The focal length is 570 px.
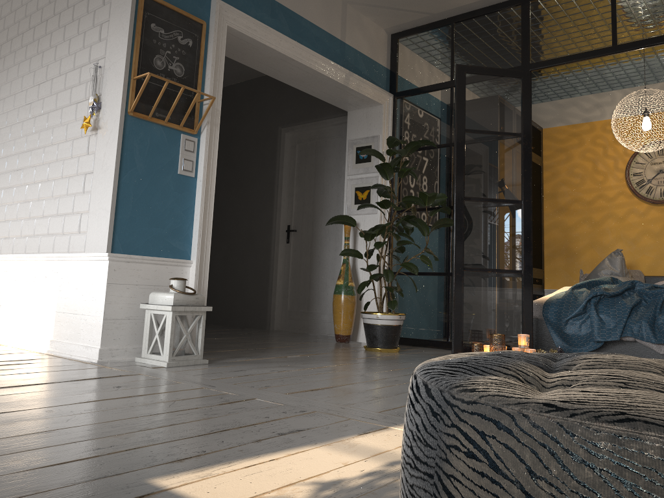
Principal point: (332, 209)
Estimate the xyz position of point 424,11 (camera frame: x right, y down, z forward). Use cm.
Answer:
(84, -180, 521)

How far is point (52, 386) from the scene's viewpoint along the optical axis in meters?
2.36

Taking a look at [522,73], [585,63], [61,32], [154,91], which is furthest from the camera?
[585,63]

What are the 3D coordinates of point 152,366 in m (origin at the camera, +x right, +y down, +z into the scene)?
(-0.95, 0.83, 3.04)

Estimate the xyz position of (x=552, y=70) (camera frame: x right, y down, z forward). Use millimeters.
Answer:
(2431, -1540, 6334)

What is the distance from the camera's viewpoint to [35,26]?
422 centimetres

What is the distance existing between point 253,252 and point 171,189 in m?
3.14

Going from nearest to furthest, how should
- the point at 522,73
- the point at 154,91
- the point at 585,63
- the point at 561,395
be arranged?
1. the point at 561,395
2. the point at 154,91
3. the point at 522,73
4. the point at 585,63

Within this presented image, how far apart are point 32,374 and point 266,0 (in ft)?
9.83

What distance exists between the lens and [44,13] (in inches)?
163

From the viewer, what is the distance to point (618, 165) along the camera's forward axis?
671 cm

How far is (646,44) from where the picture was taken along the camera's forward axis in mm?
4210

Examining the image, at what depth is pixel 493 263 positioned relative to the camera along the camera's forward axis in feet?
14.7

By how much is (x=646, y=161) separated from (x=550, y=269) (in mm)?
1639

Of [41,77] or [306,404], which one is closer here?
[306,404]

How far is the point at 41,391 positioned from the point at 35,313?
62.3 inches

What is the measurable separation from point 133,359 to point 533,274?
16.2 feet

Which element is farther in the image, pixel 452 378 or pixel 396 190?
pixel 396 190

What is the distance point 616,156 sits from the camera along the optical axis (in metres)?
6.73

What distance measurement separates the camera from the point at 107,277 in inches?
125

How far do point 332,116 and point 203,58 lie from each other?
2505 mm

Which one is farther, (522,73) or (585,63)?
(585,63)

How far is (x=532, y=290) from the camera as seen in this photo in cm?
447
